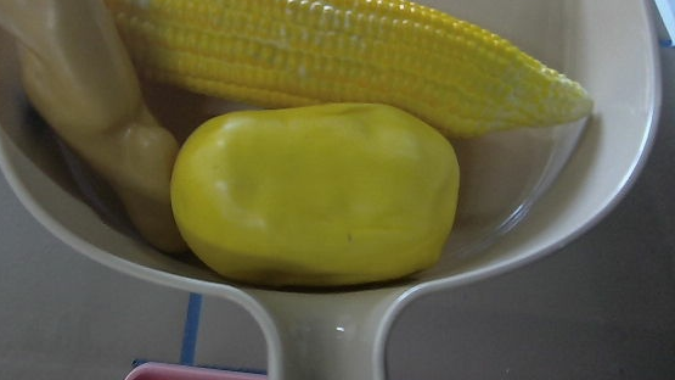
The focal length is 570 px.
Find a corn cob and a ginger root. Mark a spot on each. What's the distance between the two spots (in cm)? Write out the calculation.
Corn cob: at (310, 35), depth ≈ 17.3 cm
Ginger root: at (79, 70), depth ≈ 15.7 cm
Difference across the image ≈ 6.6 cm
Depth difference = 17.3 − 15.7 = 1.6 cm
Total distance = √(difference across the image² + depth difference²) = √(6.6² + 1.6²) = 6.8 cm
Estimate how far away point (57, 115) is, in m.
0.17
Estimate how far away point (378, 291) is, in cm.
14.9
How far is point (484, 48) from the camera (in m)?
0.18
